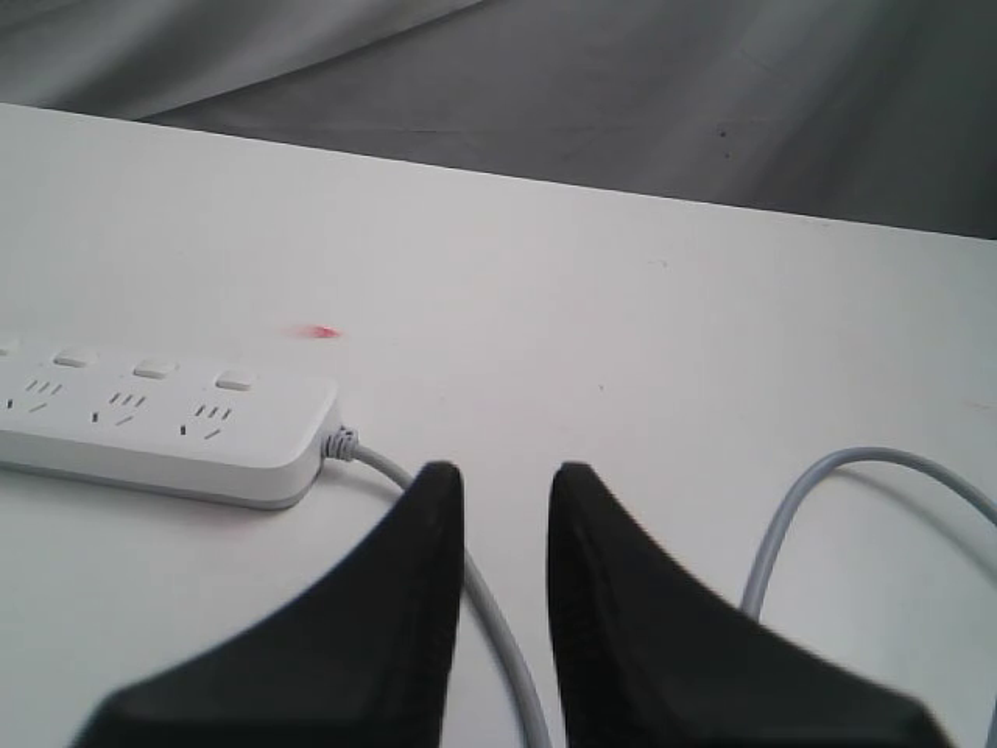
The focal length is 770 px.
The gripper tips — how far from the power strip?
Options: 389 mm | 272 mm
Answer: 272 mm
